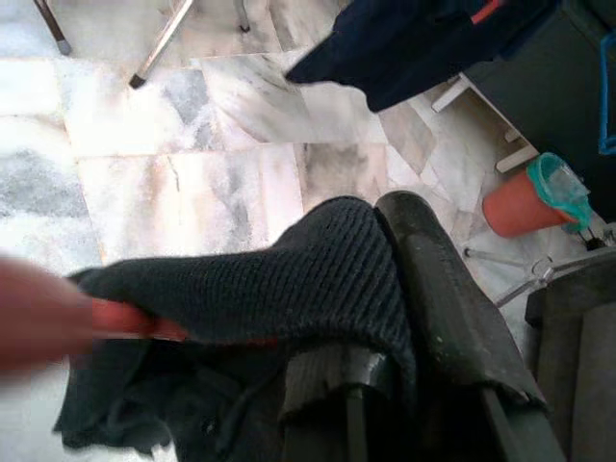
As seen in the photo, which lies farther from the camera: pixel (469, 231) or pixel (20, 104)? Pixel (469, 231).
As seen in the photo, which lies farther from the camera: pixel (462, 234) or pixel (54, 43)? Pixel (462, 234).
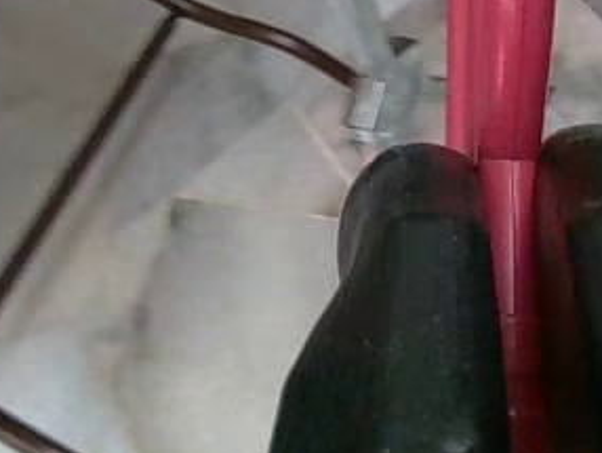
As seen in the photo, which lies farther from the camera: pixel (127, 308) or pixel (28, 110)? Pixel (28, 110).
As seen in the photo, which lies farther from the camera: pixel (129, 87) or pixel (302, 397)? Pixel (129, 87).
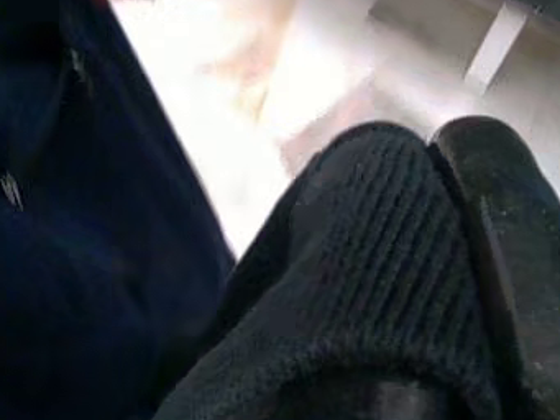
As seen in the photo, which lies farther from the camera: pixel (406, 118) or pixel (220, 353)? Pixel (406, 118).
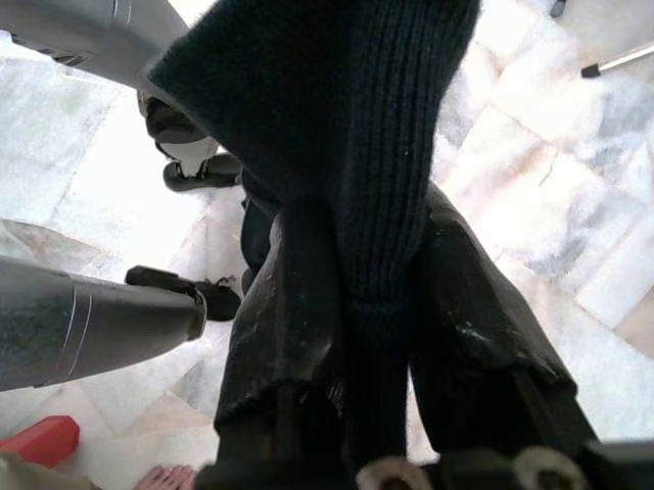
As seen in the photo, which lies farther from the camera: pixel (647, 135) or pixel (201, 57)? Pixel (647, 135).
